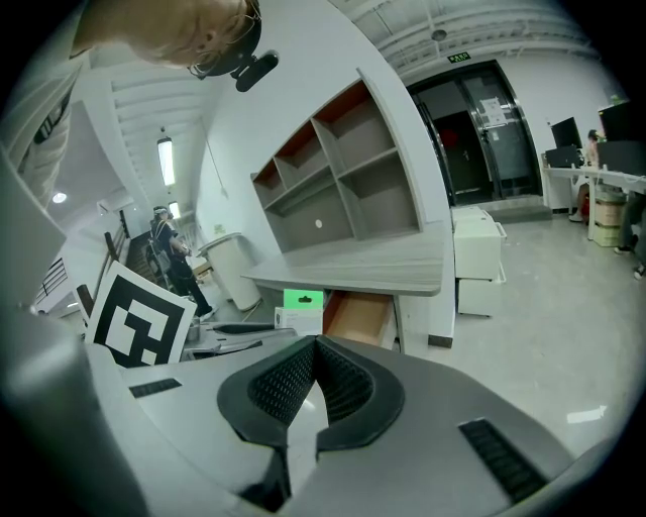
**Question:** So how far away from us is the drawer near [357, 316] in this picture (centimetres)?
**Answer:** I'd say 37.6 centimetres.

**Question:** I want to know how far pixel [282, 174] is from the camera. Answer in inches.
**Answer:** 26.3 inches from the camera.

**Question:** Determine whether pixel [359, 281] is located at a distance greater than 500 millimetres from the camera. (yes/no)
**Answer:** No.

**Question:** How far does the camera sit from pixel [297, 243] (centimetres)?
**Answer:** Looks like 99.8 centimetres.

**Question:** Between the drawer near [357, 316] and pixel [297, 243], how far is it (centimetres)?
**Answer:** Roughly 72.2 centimetres in a straight line.

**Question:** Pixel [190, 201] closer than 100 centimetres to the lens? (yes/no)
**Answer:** No.

